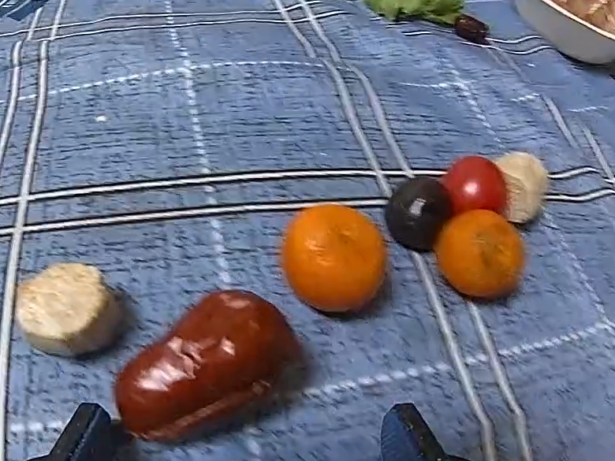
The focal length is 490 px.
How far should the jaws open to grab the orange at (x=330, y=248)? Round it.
Approx. 3 cm.
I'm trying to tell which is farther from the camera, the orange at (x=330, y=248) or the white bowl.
The white bowl.
